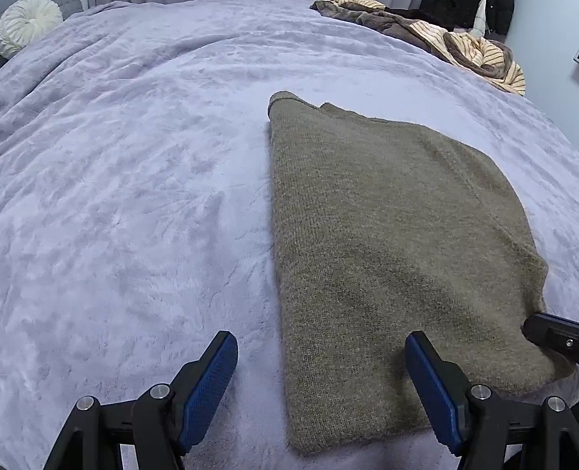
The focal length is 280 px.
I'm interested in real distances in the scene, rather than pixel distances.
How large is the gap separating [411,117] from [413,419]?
370 millimetres

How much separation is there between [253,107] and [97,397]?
333 mm

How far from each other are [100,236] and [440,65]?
2.392 ft

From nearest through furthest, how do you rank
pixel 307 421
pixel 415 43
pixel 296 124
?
pixel 307 421 < pixel 296 124 < pixel 415 43

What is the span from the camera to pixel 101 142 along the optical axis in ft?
0.88

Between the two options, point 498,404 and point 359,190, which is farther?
point 359,190

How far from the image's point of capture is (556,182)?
0.32 metres

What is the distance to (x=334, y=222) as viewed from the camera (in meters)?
0.15

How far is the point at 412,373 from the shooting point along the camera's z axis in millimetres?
93

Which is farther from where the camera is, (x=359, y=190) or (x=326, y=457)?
(x=359, y=190)

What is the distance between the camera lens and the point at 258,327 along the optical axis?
0.501 ft

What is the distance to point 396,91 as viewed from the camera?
0.40 meters

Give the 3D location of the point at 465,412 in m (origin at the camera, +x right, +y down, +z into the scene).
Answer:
(0.048, 0.049, 0.055)

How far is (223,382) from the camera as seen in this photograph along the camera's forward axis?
96 mm

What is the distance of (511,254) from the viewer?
158mm

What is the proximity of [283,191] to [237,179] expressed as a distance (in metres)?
0.07

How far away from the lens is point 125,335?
142 millimetres

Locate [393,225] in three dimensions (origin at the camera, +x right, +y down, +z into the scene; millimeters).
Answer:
(60, -6, 155)

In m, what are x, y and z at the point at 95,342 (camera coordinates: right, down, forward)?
(-0.124, 0.062, 0.136)

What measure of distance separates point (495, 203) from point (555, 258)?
0.409 feet

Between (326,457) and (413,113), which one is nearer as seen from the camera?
(326,457)

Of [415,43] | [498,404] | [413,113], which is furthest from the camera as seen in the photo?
[415,43]

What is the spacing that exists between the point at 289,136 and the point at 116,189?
0.16 metres
